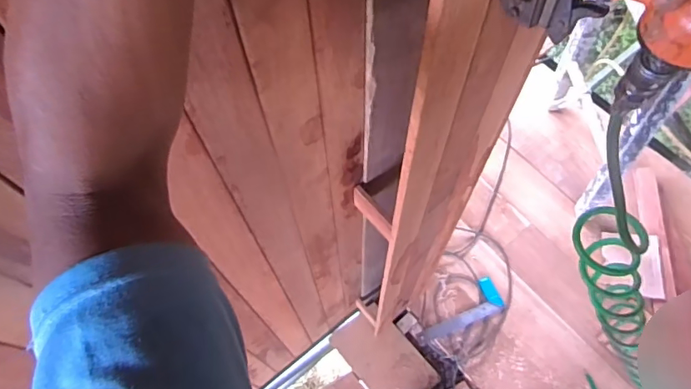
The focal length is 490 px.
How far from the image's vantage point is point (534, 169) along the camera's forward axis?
1.728 meters

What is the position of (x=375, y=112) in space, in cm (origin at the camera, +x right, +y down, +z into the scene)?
(3.9, -10.6, 63.1)

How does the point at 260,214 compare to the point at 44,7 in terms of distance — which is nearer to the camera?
the point at 44,7

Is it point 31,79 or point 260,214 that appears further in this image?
point 260,214

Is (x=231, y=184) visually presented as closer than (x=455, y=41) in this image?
No

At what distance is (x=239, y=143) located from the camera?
500 mm

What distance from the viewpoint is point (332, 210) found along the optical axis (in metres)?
0.791

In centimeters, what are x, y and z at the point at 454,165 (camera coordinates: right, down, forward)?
(15.1, -4.0, 67.4)

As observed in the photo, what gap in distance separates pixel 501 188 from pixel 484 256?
0.914 feet

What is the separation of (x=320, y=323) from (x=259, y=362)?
0.211m

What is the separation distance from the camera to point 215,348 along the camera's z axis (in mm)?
232

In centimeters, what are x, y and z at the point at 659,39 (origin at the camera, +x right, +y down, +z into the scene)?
(15.4, -7.6, 23.9)

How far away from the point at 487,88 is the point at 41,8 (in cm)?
43.6

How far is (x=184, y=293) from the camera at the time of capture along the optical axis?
23.2 centimetres

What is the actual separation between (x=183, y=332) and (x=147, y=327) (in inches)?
0.62

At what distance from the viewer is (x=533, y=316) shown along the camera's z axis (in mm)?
1457

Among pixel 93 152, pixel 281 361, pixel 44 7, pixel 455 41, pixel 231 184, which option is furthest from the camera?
pixel 281 361

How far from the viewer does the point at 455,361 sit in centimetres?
139.5

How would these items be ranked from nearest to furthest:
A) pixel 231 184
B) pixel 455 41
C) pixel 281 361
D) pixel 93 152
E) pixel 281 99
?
pixel 93 152 → pixel 455 41 → pixel 281 99 → pixel 231 184 → pixel 281 361

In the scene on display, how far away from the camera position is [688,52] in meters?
0.231

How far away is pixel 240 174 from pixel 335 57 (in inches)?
6.49

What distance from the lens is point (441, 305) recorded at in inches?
58.48

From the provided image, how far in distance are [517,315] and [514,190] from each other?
44.6cm
